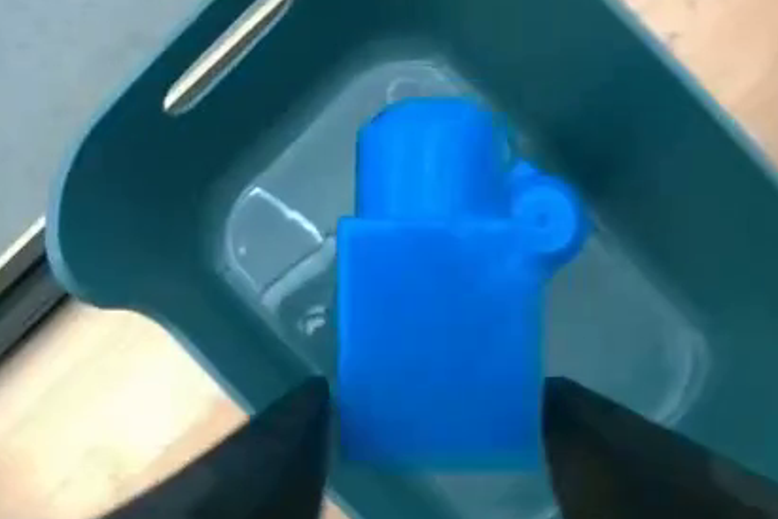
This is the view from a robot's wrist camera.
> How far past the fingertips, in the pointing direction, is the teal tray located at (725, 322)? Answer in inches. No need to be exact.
4 in or so.
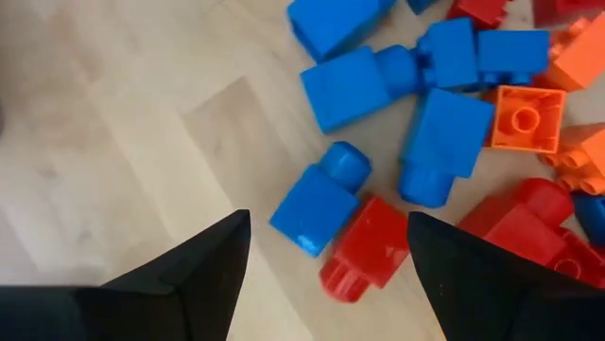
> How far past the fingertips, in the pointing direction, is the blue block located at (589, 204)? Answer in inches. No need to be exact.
2 in or so.
